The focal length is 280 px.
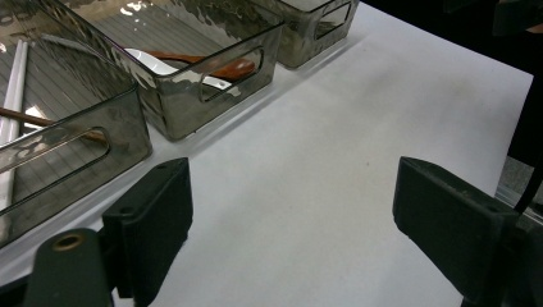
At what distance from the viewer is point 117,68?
8.17 inches

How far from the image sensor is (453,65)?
0.435 meters

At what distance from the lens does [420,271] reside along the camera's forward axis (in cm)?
21.9

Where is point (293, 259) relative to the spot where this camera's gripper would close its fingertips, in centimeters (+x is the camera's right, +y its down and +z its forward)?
(0.8, 7.3, 9.8)

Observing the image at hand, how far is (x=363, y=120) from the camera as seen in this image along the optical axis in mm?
322

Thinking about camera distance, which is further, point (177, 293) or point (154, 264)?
point (177, 293)

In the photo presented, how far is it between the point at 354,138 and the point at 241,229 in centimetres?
15.8

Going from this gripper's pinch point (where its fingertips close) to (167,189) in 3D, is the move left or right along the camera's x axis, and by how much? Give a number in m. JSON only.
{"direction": "left", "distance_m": 0.039}

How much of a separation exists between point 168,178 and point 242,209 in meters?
0.155

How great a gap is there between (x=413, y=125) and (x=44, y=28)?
0.432 m

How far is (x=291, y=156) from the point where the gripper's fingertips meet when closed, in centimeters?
16.0

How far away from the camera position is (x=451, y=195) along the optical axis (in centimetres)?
7.4

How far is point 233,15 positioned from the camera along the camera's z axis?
1.074ft

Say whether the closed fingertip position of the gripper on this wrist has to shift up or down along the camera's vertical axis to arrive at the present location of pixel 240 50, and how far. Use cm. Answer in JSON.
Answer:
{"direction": "up", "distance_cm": 10.0}

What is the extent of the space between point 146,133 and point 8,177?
0.338 ft

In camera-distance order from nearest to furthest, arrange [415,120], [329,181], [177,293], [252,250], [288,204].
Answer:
[177,293], [252,250], [288,204], [329,181], [415,120]

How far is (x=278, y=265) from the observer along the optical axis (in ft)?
0.681

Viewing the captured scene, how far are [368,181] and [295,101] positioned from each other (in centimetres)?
12.3

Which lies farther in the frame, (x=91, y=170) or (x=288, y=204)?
(x=288, y=204)

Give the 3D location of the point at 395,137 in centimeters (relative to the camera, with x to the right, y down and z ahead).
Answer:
(13.9, -1.9, 31.1)

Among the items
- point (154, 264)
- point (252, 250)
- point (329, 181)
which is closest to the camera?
point (154, 264)

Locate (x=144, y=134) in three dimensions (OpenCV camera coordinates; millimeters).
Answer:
(-104, -16, 226)

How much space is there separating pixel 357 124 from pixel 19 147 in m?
0.290

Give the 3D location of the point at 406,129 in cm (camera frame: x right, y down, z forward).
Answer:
(15.7, -2.8, 32.2)

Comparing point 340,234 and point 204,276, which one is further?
point 340,234

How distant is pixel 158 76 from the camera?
0.669 ft

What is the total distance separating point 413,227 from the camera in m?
0.089
